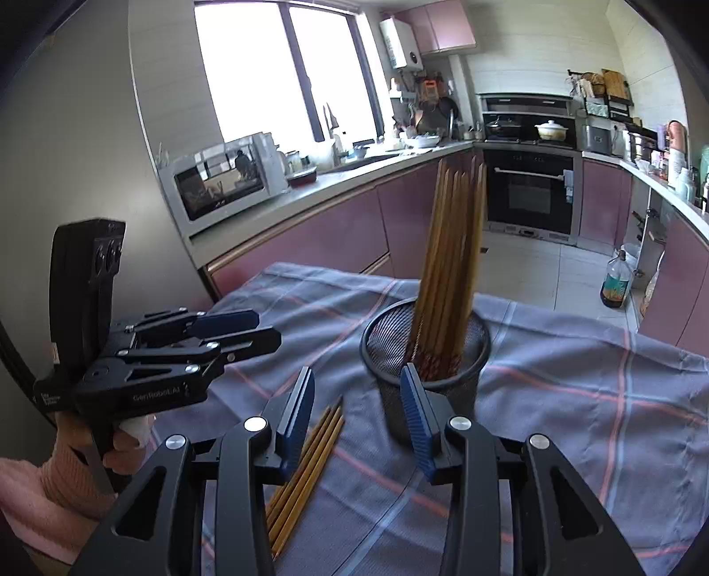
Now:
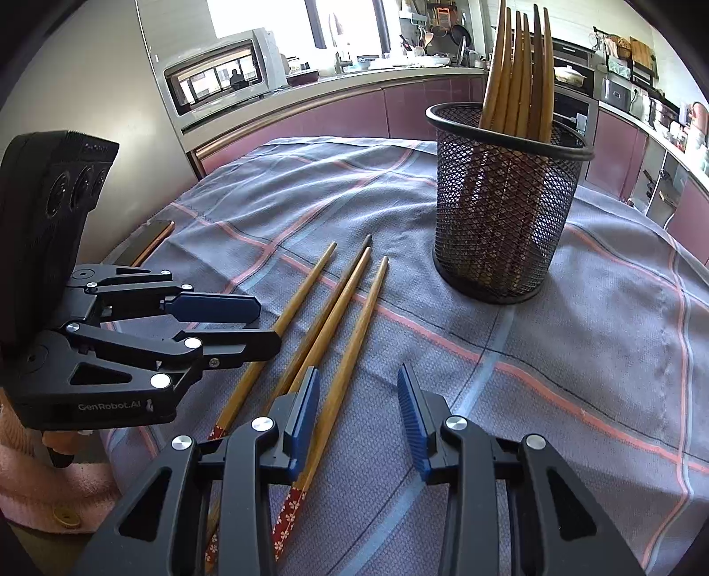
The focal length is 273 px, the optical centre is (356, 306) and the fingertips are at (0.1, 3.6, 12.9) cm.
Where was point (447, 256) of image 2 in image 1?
[391, 416]
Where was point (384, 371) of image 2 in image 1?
[340, 495]
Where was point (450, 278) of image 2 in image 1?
[393, 433]
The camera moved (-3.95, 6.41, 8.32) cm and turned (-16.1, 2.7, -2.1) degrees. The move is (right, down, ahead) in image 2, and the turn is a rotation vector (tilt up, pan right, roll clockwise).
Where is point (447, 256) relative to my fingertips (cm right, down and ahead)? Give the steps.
Same point in image 1: (391, 416)
Lens distortion: too large to triangulate
Depth ≈ 15.6 cm
Right of the camera ≈ 5.5 cm
Down from the camera ≈ -3.0 cm
Offset = (right, down, depth) - fingertips = (5.5, -3.0, 15.6) - (0.1, 3.6, 12.9) = (5.4, -6.6, 2.7) cm
Between the fingers? no
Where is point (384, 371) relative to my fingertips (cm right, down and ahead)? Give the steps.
Same point in image 1: (340, 495)
Lens distortion: too large to triangulate
Depth ≈ 13.2 cm
Right of the camera = (x - centre x) × depth / focal length = (384 - 356) × 13.2 / 273 = 1.4 cm
Down from the camera = (y - centre y) × depth / focal length = (371 - 306) × 13.2 / 273 = 3.1 cm
Offset = (right, down, depth) - fingertips = (1.4, 3.1, 13.2) - (0.1, 3.6, 12.9) = (1.3, -0.5, 0.3) cm
Between the fingers? yes
